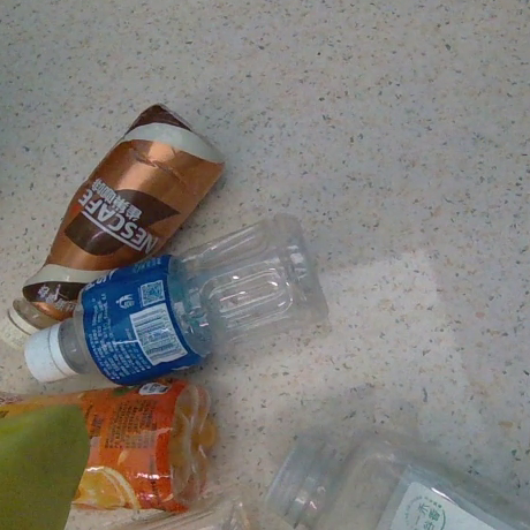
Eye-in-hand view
the blue-labelled bottle near (179, 307) size along longest axis: 15.9 cm
breadth of the blue-labelled bottle near (179, 307): 6.1 cm
real distance the brown bottle near (121, 214) to the blue-labelled bottle near (179, 307): 6.7 cm
